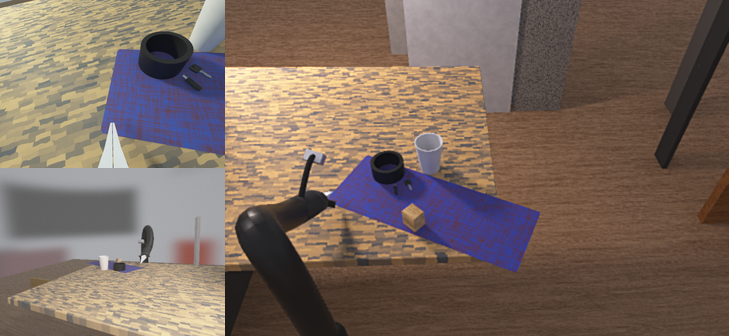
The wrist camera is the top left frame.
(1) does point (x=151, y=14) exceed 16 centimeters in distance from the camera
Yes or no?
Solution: Yes.
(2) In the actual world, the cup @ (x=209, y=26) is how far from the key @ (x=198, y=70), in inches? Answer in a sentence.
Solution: distance from the cup @ (x=209, y=26) to the key @ (x=198, y=70) is roughly 3.3 inches
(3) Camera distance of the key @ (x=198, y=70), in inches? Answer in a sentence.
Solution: In this image, the depth of the key @ (x=198, y=70) is roughly 8.8 inches.
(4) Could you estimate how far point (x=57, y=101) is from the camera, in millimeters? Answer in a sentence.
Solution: In camera coordinates, point (x=57, y=101) has a depth of 221 millimeters.
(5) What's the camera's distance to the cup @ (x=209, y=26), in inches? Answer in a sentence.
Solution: From the viewpoint of this photo, the cup @ (x=209, y=26) is 8.2 inches away.
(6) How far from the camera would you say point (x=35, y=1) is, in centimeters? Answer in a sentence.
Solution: From the viewpoint of this photo, point (x=35, y=1) is 54.4 centimeters away.
